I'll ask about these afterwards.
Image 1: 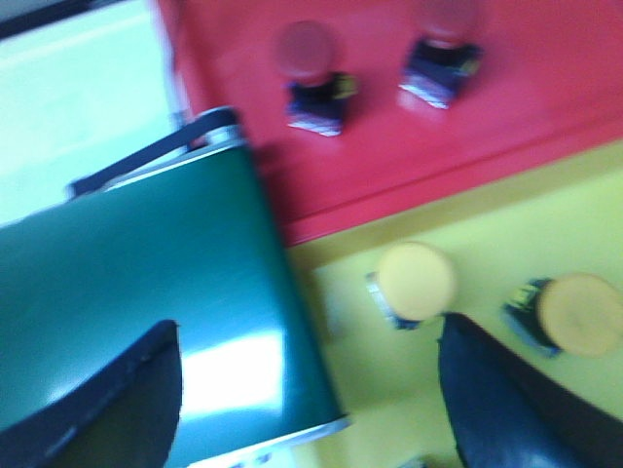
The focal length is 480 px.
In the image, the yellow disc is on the right.
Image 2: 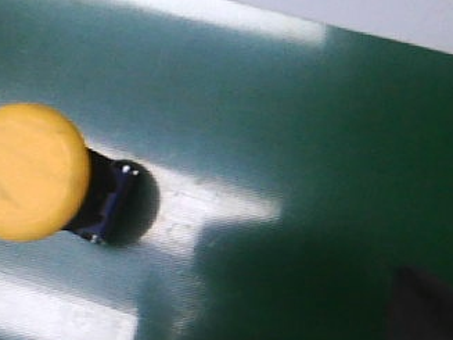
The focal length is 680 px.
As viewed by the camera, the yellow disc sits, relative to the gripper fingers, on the left.
